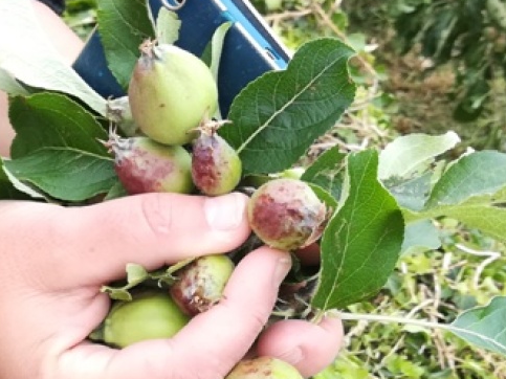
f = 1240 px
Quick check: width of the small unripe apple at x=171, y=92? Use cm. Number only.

2.8

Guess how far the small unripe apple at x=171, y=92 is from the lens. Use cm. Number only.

38.3

